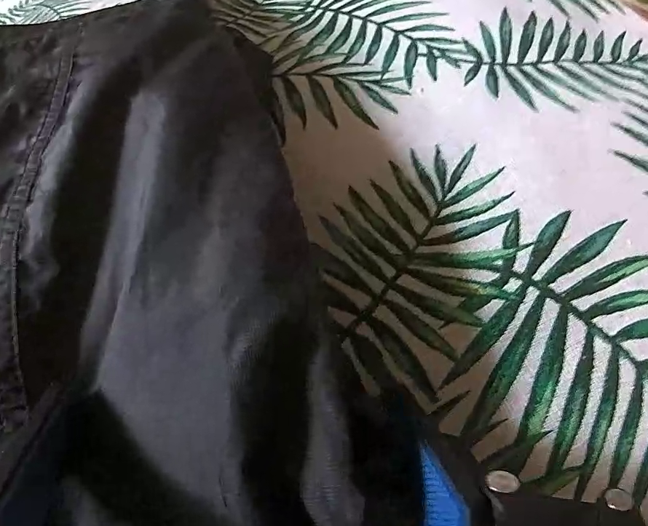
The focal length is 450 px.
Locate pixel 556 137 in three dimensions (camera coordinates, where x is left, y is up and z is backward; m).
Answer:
(-0.089, 0.046, -0.147)

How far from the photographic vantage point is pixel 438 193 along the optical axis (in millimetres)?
151

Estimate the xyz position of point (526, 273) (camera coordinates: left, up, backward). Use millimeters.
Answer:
(-62, -3, -127)

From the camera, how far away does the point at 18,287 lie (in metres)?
0.110

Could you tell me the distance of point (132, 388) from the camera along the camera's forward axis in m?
0.096

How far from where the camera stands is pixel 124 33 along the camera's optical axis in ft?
0.583

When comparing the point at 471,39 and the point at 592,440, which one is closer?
the point at 592,440

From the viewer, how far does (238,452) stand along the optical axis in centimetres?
8.4

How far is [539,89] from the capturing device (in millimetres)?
161

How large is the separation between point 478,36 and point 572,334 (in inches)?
5.73

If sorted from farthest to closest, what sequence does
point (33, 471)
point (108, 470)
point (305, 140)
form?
1. point (305, 140)
2. point (108, 470)
3. point (33, 471)

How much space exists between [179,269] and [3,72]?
0.188 m

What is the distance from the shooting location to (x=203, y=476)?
0.084 meters

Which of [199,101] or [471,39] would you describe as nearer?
[199,101]

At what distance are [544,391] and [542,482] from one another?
24mm

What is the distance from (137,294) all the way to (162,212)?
0.077 feet

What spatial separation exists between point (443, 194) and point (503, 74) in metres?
0.071

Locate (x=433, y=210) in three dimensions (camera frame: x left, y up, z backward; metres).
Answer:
(-0.038, 0.017, -0.148)

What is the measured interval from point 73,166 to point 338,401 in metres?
0.117

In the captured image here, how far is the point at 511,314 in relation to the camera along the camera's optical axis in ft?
0.402

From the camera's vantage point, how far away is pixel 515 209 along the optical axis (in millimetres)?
139

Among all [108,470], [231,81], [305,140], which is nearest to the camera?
[108,470]

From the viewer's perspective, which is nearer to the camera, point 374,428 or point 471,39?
point 374,428
